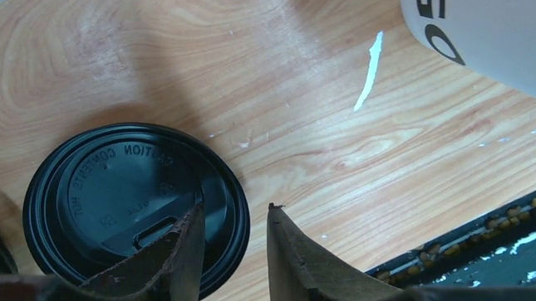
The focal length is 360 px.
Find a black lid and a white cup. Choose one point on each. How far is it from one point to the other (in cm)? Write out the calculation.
Black lid: pixel (130, 173), depth ≈ 15.3 cm
White cup: pixel (498, 17), depth ≈ 9.1 cm
Difference across the image ≈ 12.0 cm
Depth difference = 15.3 - 9.1 = 6.2 cm
Distance = sqrt(difference across the image^2 + depth difference^2) = sqrt(12.0^2 + 6.2^2) = 13.5 cm
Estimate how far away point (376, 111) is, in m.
0.162
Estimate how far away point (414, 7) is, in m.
0.133
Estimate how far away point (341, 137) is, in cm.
16.6
